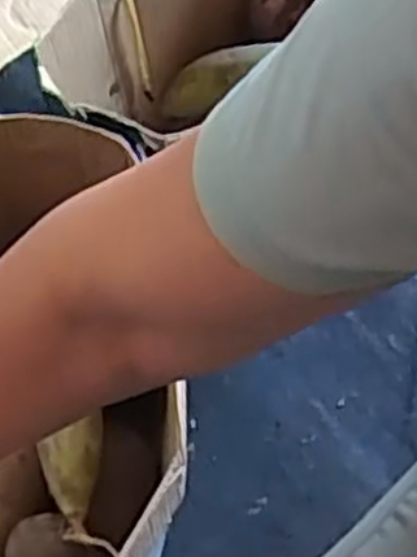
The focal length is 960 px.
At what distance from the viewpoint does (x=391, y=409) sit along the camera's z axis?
0.827 metres

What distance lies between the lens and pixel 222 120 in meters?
0.303

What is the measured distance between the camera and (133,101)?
2.859 feet

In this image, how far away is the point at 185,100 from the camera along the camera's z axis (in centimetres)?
86.3

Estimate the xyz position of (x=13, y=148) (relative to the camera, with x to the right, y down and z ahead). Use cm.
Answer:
(-14.2, -9.5, 69.6)

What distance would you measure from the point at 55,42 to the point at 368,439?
16.40 inches

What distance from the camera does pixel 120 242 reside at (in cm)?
34.4

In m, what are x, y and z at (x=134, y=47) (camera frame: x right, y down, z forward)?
(-0.064, -0.198, 0.817)

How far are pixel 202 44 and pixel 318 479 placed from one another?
0.396 meters

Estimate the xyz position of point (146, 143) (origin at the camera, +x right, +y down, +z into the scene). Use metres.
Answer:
(-0.044, -0.094, 0.666)

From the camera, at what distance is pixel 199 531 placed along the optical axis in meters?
0.784

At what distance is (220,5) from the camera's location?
2.801 ft

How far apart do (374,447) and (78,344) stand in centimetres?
49.5

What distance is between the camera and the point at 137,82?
33.31 inches

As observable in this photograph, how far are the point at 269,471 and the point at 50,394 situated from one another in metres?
0.438

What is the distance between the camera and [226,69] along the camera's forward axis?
0.831 m
